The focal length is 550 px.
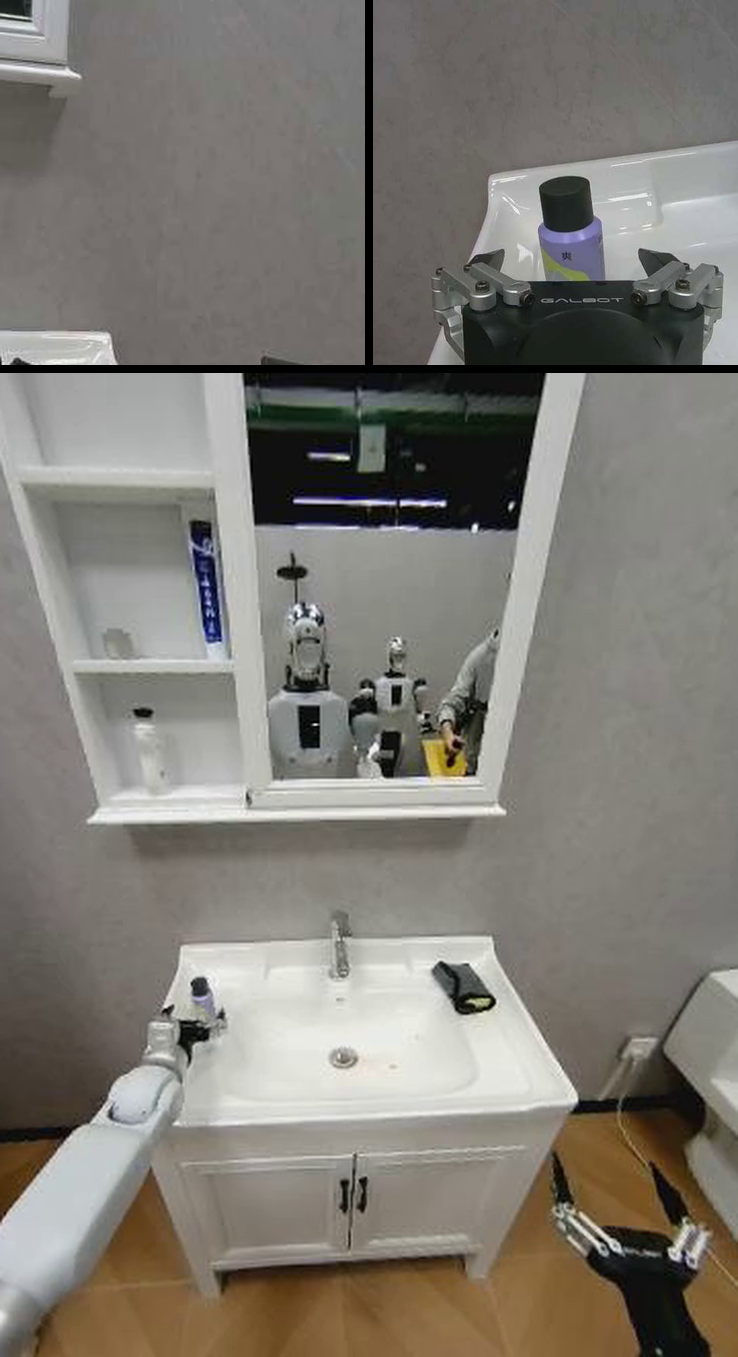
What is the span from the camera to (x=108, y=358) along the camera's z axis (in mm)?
794

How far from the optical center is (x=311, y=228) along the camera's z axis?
986mm

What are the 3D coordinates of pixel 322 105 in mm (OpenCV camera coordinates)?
(233, -127, 994)

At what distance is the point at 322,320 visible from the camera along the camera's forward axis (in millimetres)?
992

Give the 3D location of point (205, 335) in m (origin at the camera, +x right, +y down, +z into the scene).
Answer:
(0.039, 0.257, 0.918)

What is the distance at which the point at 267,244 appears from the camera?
95.8 cm

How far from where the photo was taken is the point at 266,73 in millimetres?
960

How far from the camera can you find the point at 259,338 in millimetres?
951

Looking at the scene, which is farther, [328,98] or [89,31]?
[328,98]

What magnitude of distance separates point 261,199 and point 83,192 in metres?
0.305

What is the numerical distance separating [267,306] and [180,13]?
1.665 feet

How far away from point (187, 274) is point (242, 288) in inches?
4.02

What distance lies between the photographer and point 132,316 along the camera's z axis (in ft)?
2.871

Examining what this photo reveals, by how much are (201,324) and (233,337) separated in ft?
0.211

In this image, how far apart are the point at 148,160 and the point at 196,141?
0.285ft

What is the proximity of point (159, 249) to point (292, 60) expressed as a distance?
0.388 metres

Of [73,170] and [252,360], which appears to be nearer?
[73,170]

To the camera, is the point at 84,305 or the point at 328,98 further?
the point at 328,98

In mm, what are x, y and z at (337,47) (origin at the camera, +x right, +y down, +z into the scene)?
(259, -227, 1005)

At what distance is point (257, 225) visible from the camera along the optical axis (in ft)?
3.123

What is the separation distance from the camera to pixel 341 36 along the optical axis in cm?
100.8
